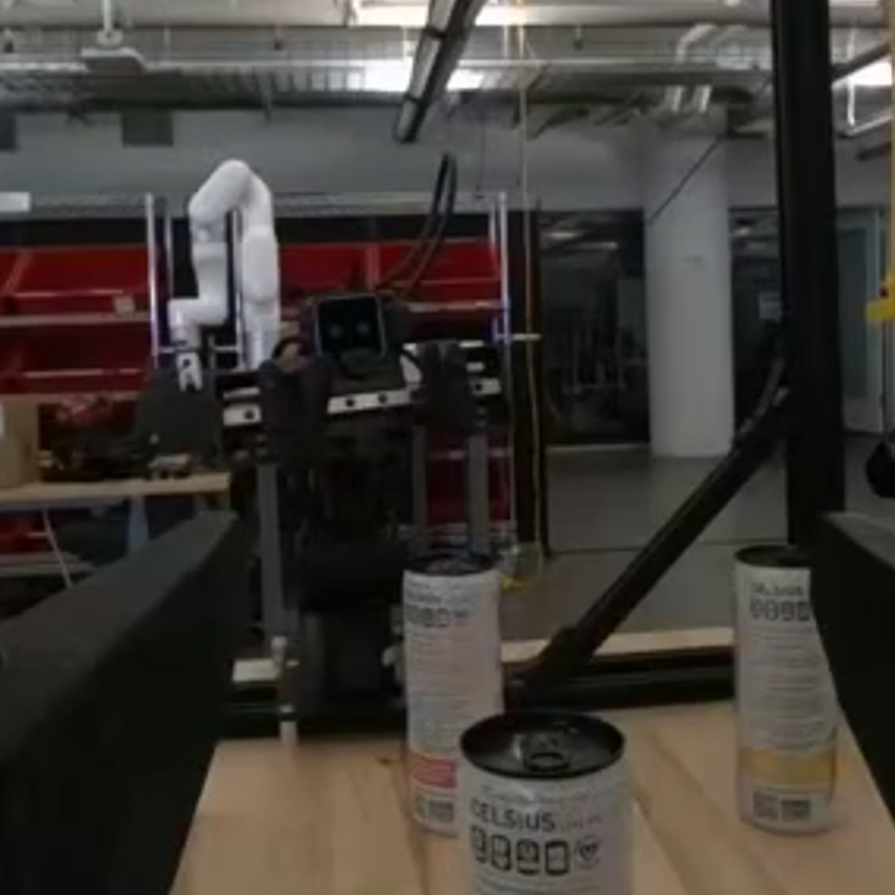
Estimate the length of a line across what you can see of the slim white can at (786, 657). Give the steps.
True span ≈ 16.0 cm
Edge pixels: (783, 549), (791, 829)
Apparent span = √((791 - 783)² + (829 - 549)²) = 280 px
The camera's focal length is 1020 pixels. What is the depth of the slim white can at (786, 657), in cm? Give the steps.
Depth = focal length × true span / apparent span = 1020 × 16.0 / 280 = 58.3 cm
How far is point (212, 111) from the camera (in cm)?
516.4
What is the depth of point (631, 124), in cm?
549.7
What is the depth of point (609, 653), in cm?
85.9
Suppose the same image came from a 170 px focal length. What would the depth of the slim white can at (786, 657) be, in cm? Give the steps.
Depth = focal length × true span / apparent span = 170 × 16.0 / 280 = 9.7 cm
